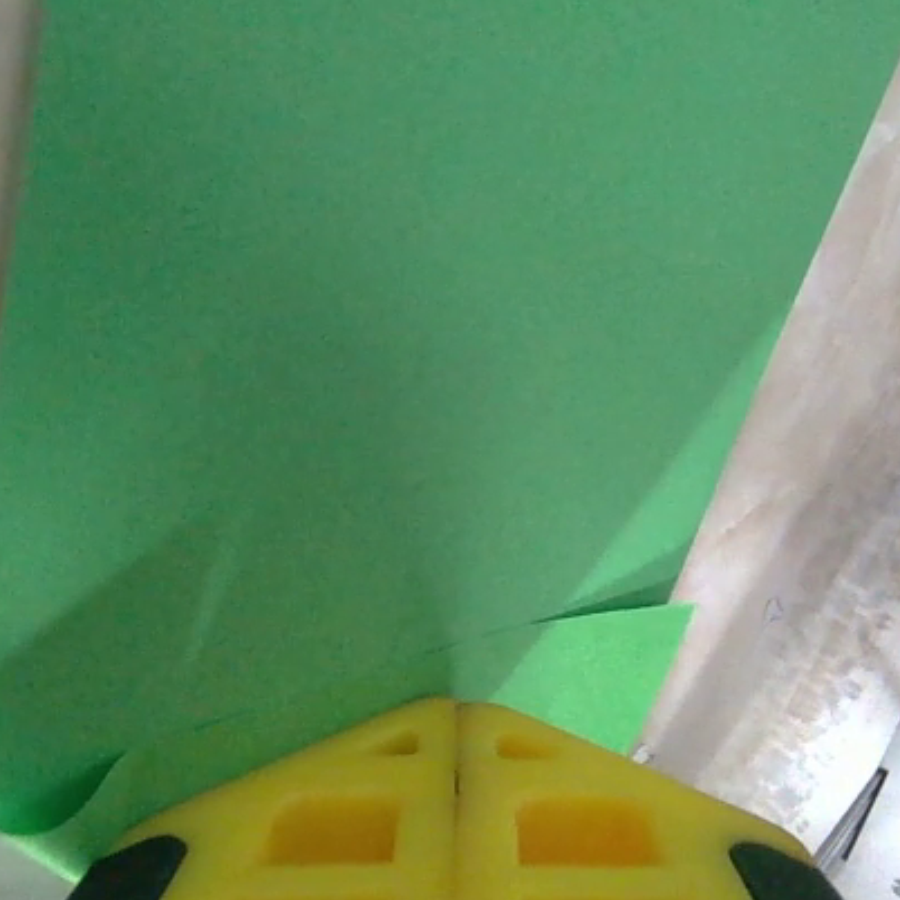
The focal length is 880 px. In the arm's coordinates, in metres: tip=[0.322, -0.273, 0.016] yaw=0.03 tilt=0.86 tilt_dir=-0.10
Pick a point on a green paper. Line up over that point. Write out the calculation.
Green paper: at (426, 207)
Going straight down, the gripper lands at: (432, 732)
Offset right in the image ≈ 0.000 m
Offset up in the image ≈ 0.058 m
Image right, in the arm's axes = (cos(yaw), sin(yaw)) = (cos(0.03), sin(0.03)) = (1.000, 0.030)
Image up, in the arm's axes = (-sin(yaw), cos(yaw)) = (-0.030, 1.000)
Move = offset right * image right + offset up * image up = 0.000 * (1.000, 0.030) + 0.058 * (-0.030, 1.000) = (-0.002, 0.058) m
New position = tip + move = (0.322, -0.273) + (-0.002, 0.058) = (0.320, -0.215) m
Distance to move = sqrt((-0.002)^2 + 0.058^2) = 0.058 m
Lined up to begin with (within 0.02 m)? 0.058 >= 0.02, so no
